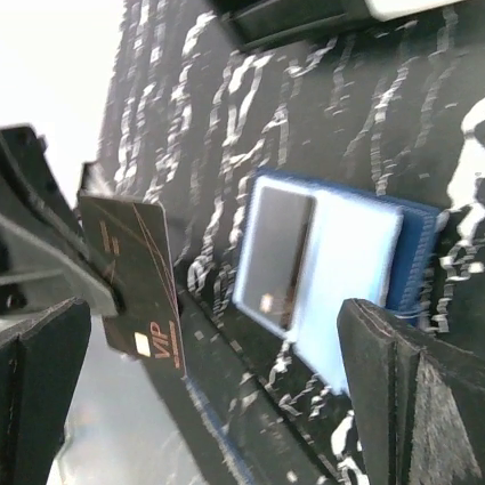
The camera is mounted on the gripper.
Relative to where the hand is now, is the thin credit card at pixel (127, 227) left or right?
left

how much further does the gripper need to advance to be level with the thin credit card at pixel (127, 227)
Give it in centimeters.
5.2 centimeters

